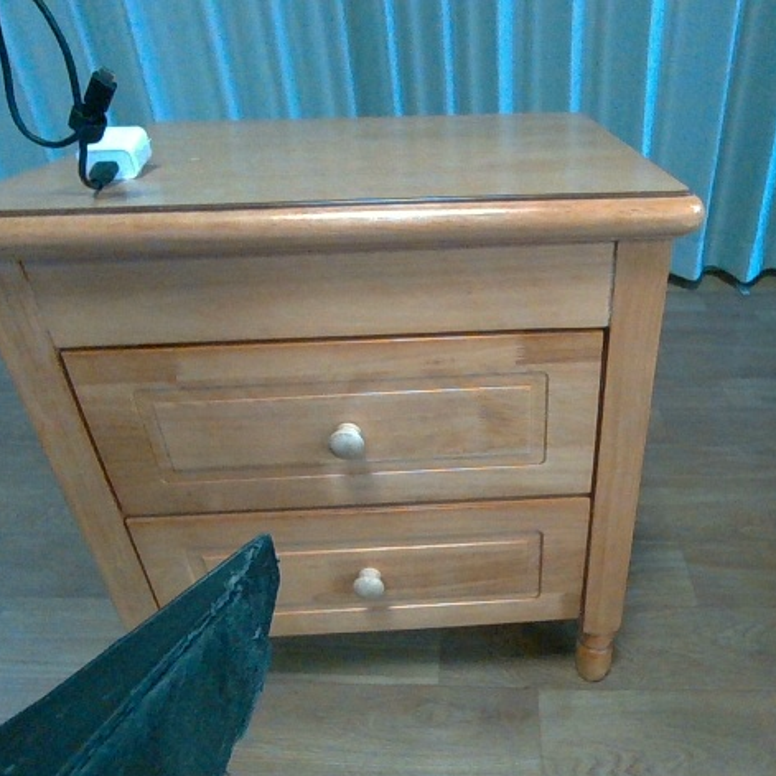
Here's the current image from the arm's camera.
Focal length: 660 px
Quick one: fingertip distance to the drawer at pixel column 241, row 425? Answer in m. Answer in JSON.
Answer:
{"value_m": 0.421}
